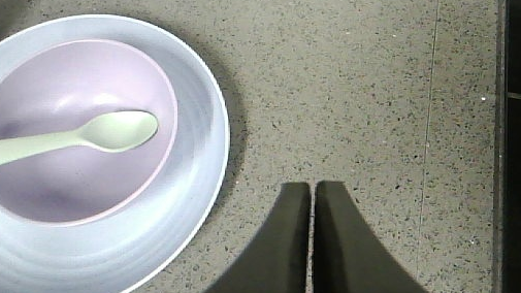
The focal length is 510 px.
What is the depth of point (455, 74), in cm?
43.5
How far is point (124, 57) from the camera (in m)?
0.377
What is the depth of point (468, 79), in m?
0.433
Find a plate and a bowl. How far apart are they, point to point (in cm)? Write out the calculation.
Plate: pixel (44, 270), depth ≈ 34.3 cm
Bowl: pixel (74, 82), depth ≈ 39.7 cm
Gap across the image ≈ 12.7 cm
Depth gap = 39.7 - 34.3 = 5.4 cm
Straight-line distance = √(gap across the image² + depth gap²) = √(12.7² + 5.4²) = 13.8 cm
